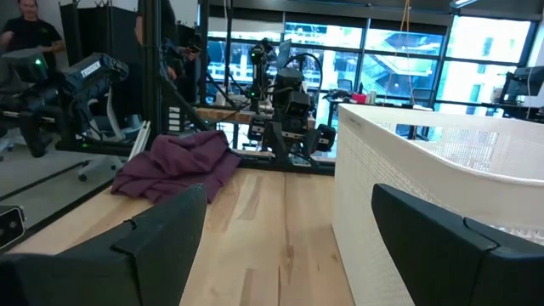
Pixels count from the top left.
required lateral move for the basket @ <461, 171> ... Right
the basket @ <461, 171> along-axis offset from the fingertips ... 3.3 centimeters
